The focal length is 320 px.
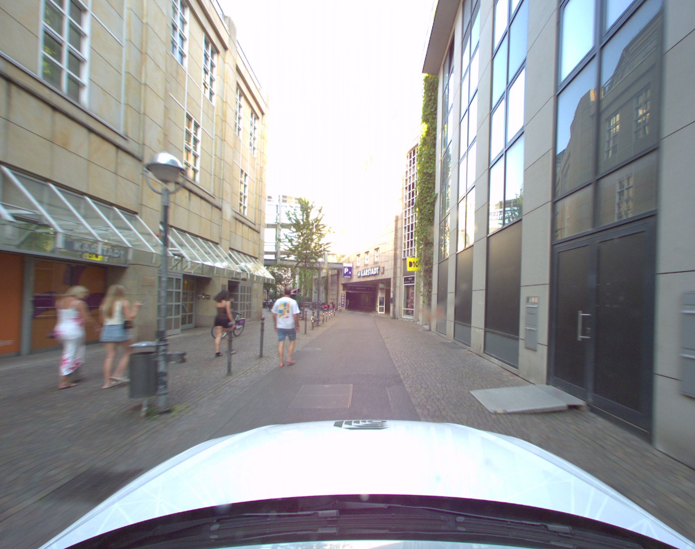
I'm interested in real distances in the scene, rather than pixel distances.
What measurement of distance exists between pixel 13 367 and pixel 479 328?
10337 mm

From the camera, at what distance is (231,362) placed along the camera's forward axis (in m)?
7.72

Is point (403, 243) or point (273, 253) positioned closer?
point (403, 243)

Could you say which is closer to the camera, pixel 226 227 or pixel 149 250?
pixel 149 250

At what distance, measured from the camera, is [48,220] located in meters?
6.32

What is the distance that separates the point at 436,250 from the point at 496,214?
6.71 meters

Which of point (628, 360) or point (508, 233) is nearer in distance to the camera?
point (628, 360)

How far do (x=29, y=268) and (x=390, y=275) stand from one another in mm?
21646

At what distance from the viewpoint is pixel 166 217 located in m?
4.64

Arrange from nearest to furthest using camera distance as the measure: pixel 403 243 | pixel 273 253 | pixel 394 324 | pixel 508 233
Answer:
1. pixel 508 233
2. pixel 394 324
3. pixel 403 243
4. pixel 273 253

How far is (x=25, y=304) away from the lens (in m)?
7.62

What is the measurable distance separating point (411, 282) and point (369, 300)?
65.7 feet

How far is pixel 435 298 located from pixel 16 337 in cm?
1339

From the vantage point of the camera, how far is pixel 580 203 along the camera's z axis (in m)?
5.20

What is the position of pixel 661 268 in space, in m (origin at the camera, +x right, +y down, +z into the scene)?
(3.17, -0.05, 3.20)

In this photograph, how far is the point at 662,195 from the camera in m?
3.26

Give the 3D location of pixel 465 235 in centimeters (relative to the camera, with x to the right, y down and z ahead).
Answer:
(376, -119, 1034)

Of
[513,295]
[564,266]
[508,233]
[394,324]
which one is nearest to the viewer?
[564,266]

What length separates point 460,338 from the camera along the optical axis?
34.6 feet

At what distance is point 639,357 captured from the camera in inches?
133

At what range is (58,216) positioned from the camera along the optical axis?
762cm

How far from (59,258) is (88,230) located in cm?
88

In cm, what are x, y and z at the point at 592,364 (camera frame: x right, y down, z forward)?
(327, 119, 417)
